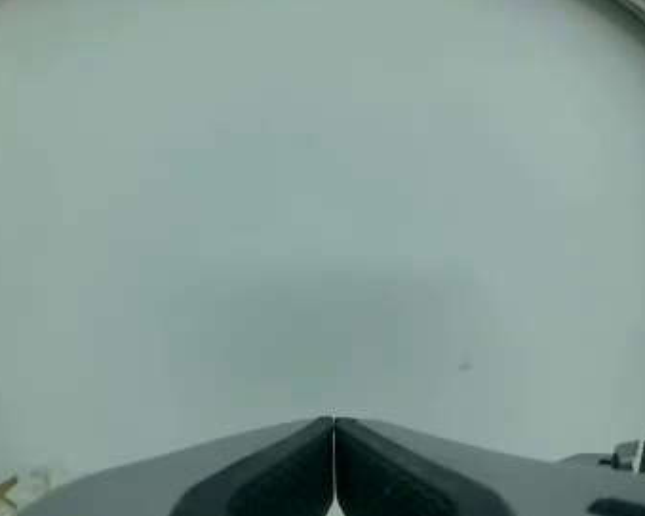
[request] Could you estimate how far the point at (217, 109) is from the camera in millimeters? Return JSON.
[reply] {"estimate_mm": 536}
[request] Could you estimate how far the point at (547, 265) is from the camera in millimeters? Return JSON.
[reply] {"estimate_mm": 505}
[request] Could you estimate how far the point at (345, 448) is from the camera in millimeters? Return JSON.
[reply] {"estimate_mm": 92}
